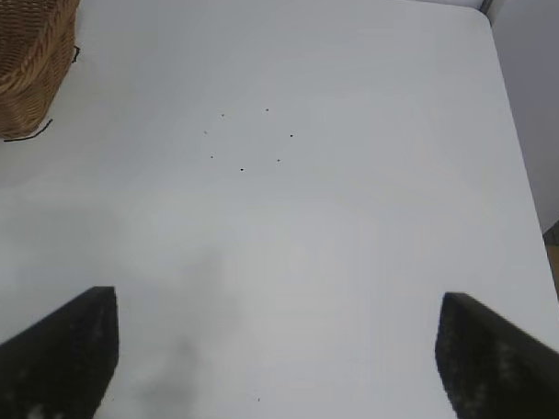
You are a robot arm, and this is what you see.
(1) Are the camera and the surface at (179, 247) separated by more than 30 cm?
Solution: yes
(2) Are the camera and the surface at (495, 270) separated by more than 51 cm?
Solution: no
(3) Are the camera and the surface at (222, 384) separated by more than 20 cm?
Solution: yes
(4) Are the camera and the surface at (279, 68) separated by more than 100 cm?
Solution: no
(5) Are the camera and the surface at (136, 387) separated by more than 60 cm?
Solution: no
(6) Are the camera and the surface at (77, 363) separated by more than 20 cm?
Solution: no
